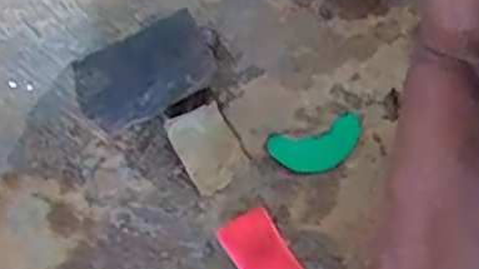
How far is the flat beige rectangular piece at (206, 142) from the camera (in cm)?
65.6
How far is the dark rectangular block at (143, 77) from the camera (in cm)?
65.7
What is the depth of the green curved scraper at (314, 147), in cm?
65.9
